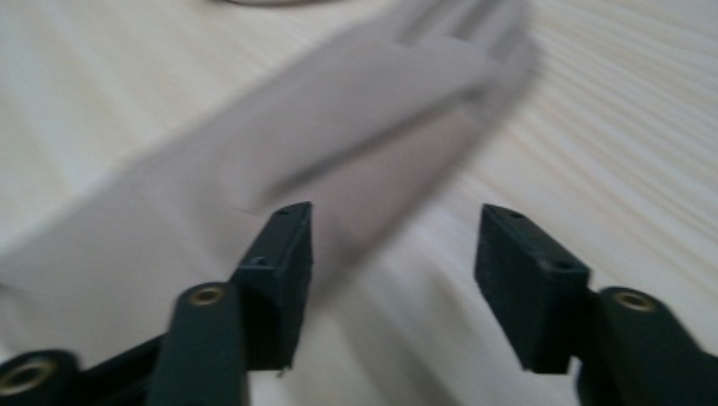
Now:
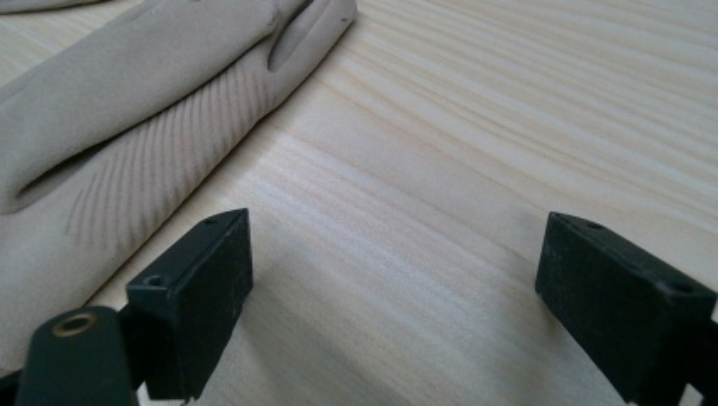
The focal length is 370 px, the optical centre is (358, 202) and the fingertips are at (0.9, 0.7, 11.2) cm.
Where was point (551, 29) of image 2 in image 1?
out of view
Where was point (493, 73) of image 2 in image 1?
[672, 148]
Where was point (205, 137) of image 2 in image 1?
[411, 172]
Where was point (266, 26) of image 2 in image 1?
[477, 79]
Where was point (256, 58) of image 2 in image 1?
[459, 103]
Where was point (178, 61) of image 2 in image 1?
[398, 101]
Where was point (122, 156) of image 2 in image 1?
[343, 179]
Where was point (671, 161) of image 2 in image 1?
out of view
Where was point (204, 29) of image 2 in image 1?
[421, 71]
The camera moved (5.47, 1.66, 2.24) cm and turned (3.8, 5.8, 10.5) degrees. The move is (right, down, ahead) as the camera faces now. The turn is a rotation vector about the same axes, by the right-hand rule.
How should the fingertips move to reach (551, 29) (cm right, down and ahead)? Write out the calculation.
Same point in image 1: out of view, so can't triangulate
Estimated depth ≈ 15.8 cm
Right of the camera = (x - centre x) * depth / focal length = (551 - 358) * 15.8 / 370 = 8.2 cm
Down from the camera = (y - centre y) * depth / focal length = (29 - 202) * 15.8 / 370 = -7.4 cm
Offset = (right, down, depth) - fingertips = (8.2, -7.4, 15.8) - (0.9, 0.7, 11.2) = (7.3, -8.1, 4.6) cm
Between the fingers? no
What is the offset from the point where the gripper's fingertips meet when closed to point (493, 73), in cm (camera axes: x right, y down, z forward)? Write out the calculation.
Same point in image 1: (672, 148)
Lens distortion: small
Corrected for the turn = (672, 148) rotated by (-3.8, -5.8, -10.5) degrees = (598, 128)
Parallax in x = 598 - 493 = 105 px
Pixels from centre = 598 - 358 = 240 px
Depth = (focal length * move right - pixels from centre * move ahead) / parallax = (370 * 5.47 - 240 * 2.24) / 105 = (2023.9 - 537.6) / 105 = 1486.3 / 105 = 14.2 cm
Right of the camera = (x - centre x) * depth / focal length = (493 - 358) * 14.2 / 370 = 5.2 cm
Down from the camera = (y - centre y) * depth / focal length = (73 - 202) * 14.2 / 370 = -5.0 cm
Offset = (right, down, depth) - fingertips = (5.2, -5.0, 14.2) - (0.9, 0.7, 11.2) = (4.3, -5.7, 3.0) cm
Between the fingers? no
